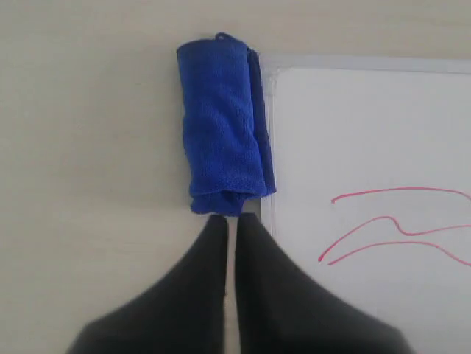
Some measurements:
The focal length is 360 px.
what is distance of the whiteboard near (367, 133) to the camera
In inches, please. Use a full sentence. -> The range from the camera to the whiteboard near (367, 133) is 14.1 in.
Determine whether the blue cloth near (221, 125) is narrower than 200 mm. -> yes
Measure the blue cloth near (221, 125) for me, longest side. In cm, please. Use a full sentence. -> The longest measurement of the blue cloth near (221, 125) is around 16.1 cm.
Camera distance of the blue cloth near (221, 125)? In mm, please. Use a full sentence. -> The estimated depth of the blue cloth near (221, 125) from the camera is 310 mm.
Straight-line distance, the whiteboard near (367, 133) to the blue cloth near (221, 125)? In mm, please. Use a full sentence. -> The real-world distance between the whiteboard near (367, 133) and the blue cloth near (221, 125) is approximately 150 mm.
